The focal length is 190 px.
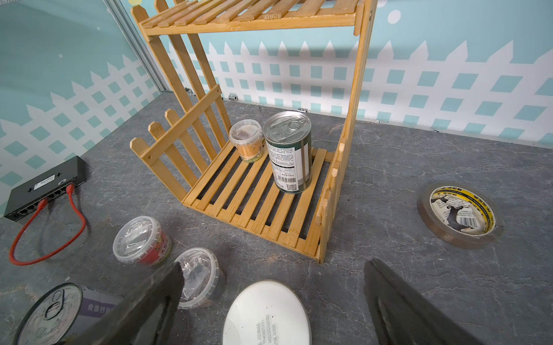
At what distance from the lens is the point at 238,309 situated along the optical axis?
0.656 ft

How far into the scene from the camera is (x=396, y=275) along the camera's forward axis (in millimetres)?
79

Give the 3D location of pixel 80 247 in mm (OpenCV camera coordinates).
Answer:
(-389, 152, 392)

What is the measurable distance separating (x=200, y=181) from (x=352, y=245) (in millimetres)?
323

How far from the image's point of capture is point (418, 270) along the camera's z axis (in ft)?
0.920

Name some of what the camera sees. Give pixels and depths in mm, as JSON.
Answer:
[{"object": "dark green label", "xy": [288, 153], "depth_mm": 299}, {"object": "tan label", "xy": [246, 141], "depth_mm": 387}, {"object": "white-lidded jar", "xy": [266, 313], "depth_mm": 194}, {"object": "red label", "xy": [155, 251], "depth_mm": 323}, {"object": "purple-labelled tin", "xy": [50, 310], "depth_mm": 248}]

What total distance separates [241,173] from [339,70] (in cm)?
34.0

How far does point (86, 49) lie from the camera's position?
0.598 metres

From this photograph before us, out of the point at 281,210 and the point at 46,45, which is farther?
the point at 46,45

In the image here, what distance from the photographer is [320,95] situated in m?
0.555

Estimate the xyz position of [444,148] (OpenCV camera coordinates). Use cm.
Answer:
(36.1, -3.6, 40.5)

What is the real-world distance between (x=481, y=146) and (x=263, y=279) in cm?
49.6

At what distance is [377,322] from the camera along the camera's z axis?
3.40 inches

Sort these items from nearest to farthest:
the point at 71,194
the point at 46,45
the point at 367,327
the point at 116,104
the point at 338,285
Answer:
the point at 367,327, the point at 338,285, the point at 71,194, the point at 46,45, the point at 116,104

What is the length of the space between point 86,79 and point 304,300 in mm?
844

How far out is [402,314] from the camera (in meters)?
0.072

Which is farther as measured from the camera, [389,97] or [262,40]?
[262,40]

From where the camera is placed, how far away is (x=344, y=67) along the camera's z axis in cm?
47.5
